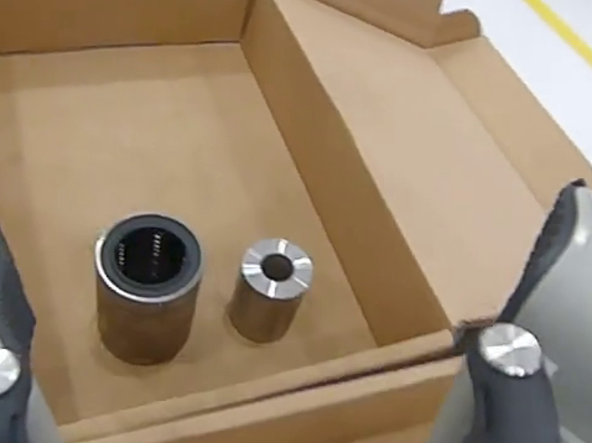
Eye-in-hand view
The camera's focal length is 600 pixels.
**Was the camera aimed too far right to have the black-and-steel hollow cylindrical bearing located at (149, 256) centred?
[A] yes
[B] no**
A

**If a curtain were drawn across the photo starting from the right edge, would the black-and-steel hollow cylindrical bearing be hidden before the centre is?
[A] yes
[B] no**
B

